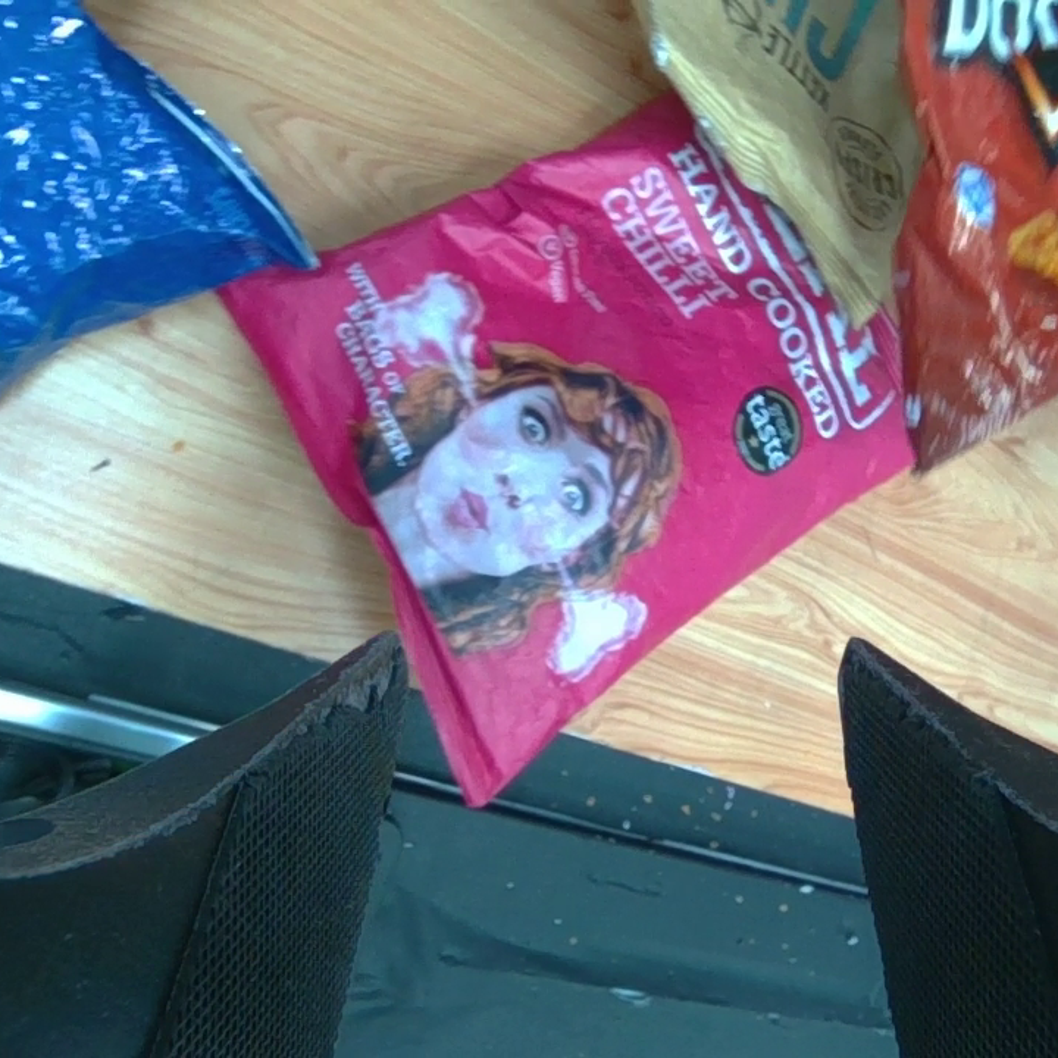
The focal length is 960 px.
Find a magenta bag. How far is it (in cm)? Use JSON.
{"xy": [589, 394], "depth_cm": 32.8}
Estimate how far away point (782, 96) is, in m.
0.34
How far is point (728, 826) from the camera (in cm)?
44.0
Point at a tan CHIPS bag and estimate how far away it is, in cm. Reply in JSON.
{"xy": [779, 68], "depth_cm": 34.3}
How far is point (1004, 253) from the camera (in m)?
0.31
